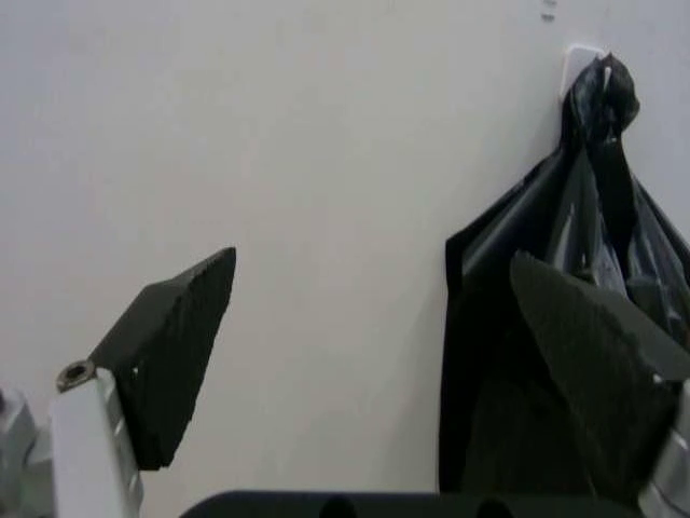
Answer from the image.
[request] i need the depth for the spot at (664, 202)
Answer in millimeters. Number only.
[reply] 455
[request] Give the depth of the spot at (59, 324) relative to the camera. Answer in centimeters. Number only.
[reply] 38.9
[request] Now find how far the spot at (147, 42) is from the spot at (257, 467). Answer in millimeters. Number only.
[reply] 387
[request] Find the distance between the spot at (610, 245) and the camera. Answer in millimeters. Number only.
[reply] 399
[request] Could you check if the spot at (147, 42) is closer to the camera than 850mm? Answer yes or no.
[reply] Yes
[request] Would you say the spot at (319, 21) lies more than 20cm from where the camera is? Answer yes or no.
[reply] Yes
